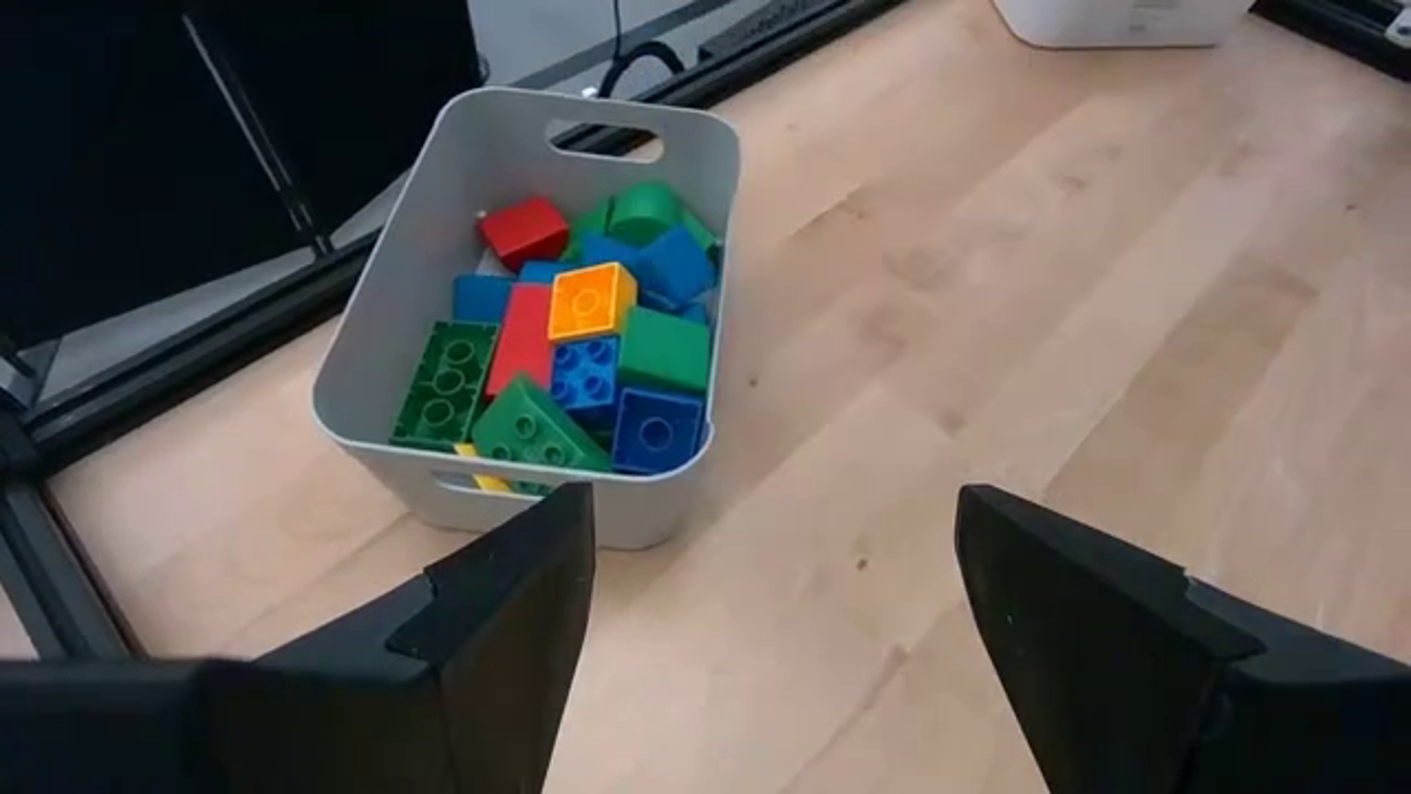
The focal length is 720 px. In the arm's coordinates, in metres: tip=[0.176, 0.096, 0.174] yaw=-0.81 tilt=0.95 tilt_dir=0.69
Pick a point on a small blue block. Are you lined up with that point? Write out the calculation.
Small blue block: at (477, 290)
Spot straight below the gripper: (689, 739)
Gap right in the image ≈ -0.109 m
Gap up in the image ≈ 0.195 m
Image right, in the arm's axes = (cos(yaw), sin(yaw)) = (cos(-0.81), sin(-0.81)) = (0.689, -0.724)
Image up, in the arm's axes = (-sin(yaw), cos(yaw)) = (0.724, 0.689)
Move = gap right × image right + gap up × image up = -0.109 × (0.689, -0.724) + 0.195 × (0.724, 0.689) = (0.066, 0.213) m
New position = tip + move = (0.176, 0.096) + (0.066, 0.213) = (0.242, 0.309) m
Length of the move = √(0.066² + 0.213²) = 0.223 m
Lined up (within 0.02 m)? 0.223 ≥ 0.02, so no
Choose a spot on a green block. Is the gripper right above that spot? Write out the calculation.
Green block: at (664, 349)
Spot straight below the gripper: (689, 739)
Gap right in the image ≈ -0.017 m
Gap up in the image ≈ 0.142 m
Image right, in the arm's axes = (cos(yaw), sin(yaw)) = (cos(-0.81), sin(-0.81)) = (0.689, -0.724)
Image up, in the arm's axes = (-sin(yaw), cos(yaw)) = (0.724, 0.689)
Move = gap right × image right + gap up × image up = -0.017 × (0.689, -0.724) + 0.142 × (0.724, 0.689) = (0.091, 0.110) m
New position = tip + move = (0.176, 0.096) + (0.091, 0.110) = (0.267, 0.206) m
Length of the move = √(0.091² + 0.110²) = 0.143 m
Lined up (within 0.02 m)? 0.143 ≥ 0.02, so no
